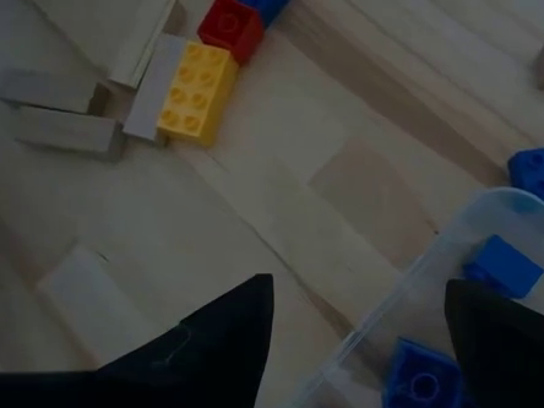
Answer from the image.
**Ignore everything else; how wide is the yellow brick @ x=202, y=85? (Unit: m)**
about 0.036 m

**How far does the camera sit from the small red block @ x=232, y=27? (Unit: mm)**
about 264 mm

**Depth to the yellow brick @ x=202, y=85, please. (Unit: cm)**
about 26.1 cm

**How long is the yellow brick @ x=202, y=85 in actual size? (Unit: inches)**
about 2.5 in

